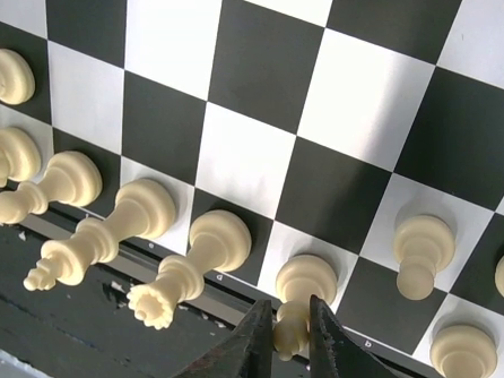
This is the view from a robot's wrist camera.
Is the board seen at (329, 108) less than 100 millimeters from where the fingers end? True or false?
True
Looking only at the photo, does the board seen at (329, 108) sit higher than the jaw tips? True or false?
True
